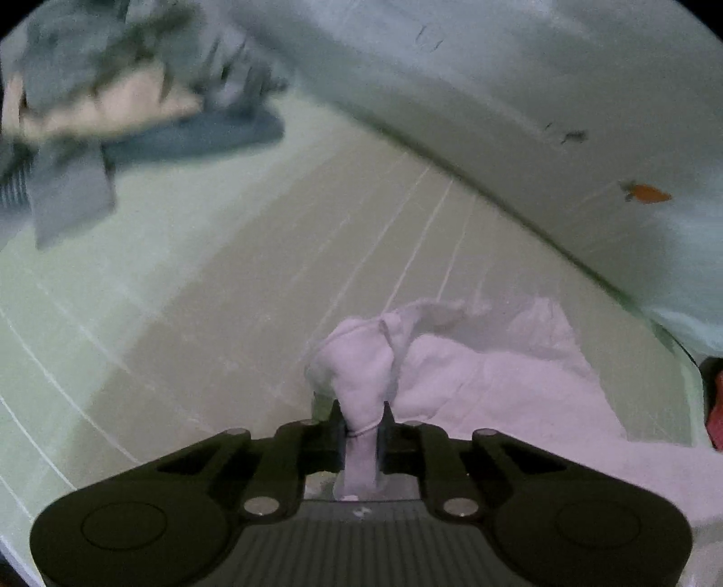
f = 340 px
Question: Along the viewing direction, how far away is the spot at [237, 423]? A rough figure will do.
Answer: Approx. 194mm

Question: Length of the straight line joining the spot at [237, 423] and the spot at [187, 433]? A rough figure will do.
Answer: Approx. 34mm

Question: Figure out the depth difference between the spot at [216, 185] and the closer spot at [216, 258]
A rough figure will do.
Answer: Approx. 43mm

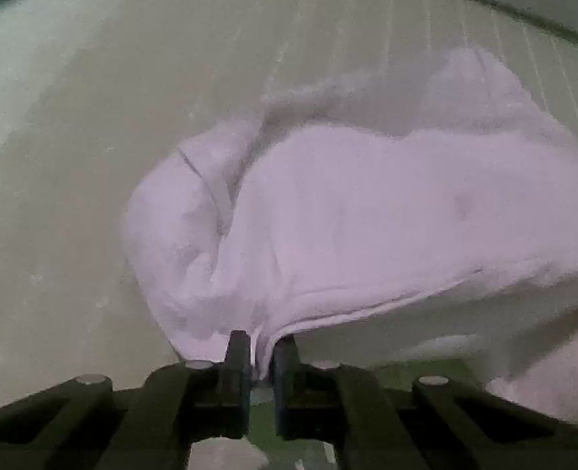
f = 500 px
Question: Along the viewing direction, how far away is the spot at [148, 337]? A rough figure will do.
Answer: Approx. 216mm

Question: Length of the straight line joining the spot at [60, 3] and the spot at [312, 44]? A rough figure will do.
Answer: Approx. 218mm

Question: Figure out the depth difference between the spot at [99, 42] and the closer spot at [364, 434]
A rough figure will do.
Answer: Approx. 254mm

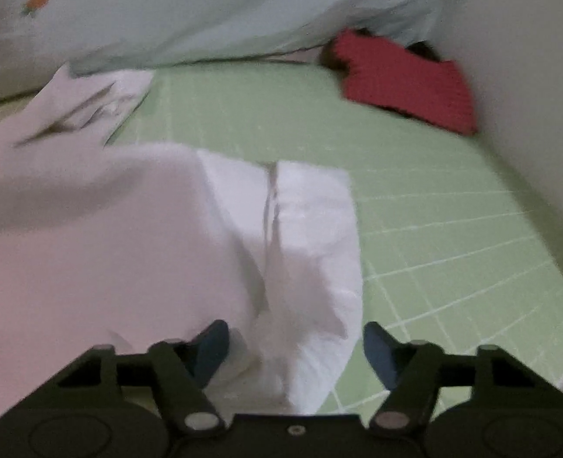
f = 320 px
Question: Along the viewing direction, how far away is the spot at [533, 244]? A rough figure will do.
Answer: Approx. 359mm

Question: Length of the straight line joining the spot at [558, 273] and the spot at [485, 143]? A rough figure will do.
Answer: Approx. 331mm

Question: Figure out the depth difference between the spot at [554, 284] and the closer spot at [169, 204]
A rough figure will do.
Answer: Approx. 46mm

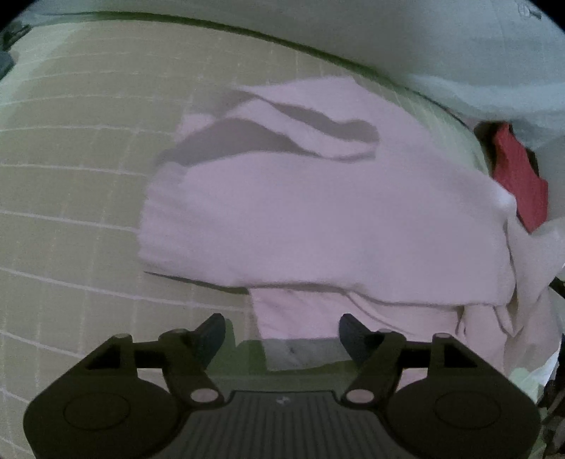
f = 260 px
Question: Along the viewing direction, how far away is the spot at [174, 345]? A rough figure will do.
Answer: Approx. 84mm

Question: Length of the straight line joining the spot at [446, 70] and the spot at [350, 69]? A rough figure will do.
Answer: Approx. 178mm

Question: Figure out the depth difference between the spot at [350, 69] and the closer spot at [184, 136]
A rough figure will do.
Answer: Approx. 148mm

